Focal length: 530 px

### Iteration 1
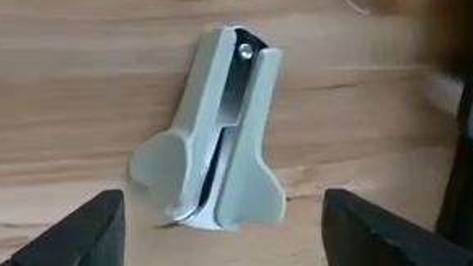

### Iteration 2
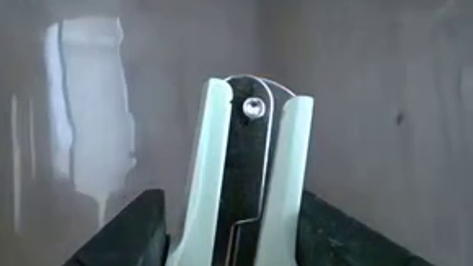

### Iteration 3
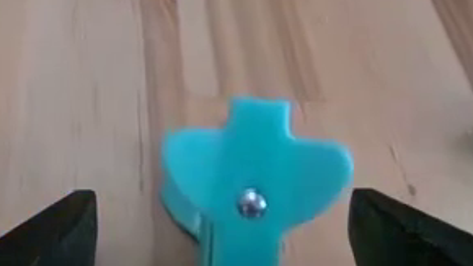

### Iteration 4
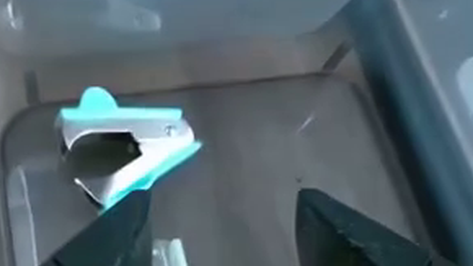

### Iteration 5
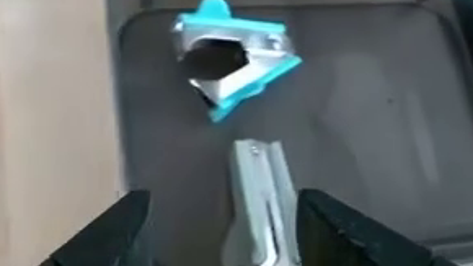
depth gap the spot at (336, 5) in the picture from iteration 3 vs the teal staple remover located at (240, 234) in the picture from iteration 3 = 8.4 centimeters
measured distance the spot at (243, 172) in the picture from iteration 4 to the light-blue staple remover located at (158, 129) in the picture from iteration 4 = 4.5 centimeters
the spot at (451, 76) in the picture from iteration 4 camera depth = 22.8 centimeters
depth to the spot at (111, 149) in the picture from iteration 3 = 13.0 centimeters
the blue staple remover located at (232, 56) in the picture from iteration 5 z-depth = 22.0 centimeters
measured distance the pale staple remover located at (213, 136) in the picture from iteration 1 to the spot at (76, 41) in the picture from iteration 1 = 4.9 centimeters
